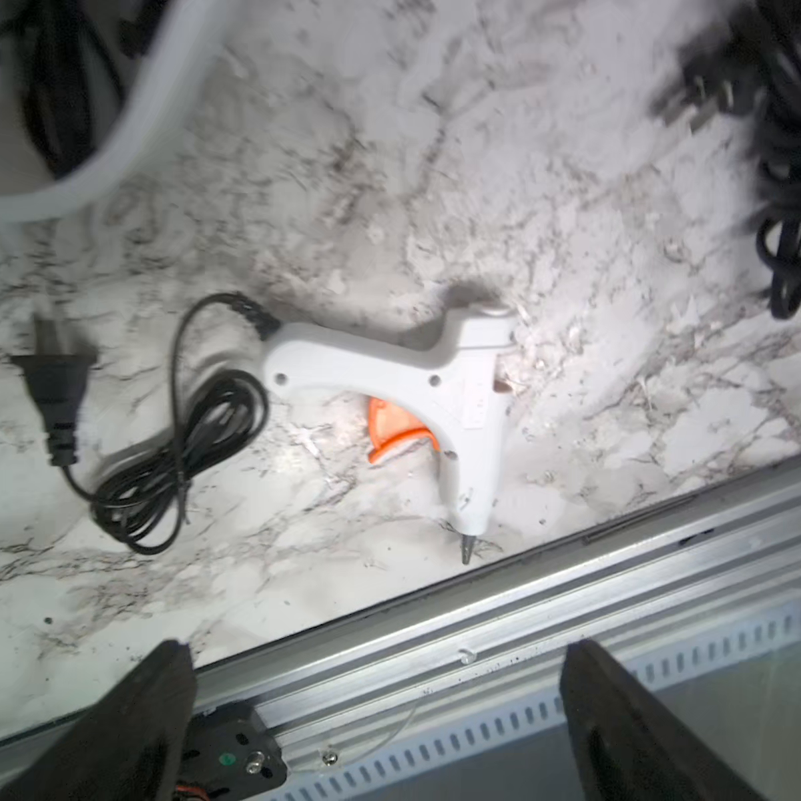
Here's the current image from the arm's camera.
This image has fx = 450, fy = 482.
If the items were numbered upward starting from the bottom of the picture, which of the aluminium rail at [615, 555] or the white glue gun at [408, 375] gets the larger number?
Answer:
The white glue gun.
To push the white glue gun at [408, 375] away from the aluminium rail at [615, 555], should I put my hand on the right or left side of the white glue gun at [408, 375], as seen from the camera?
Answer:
Right.
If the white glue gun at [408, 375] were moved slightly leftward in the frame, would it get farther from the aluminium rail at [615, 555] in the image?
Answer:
Yes.
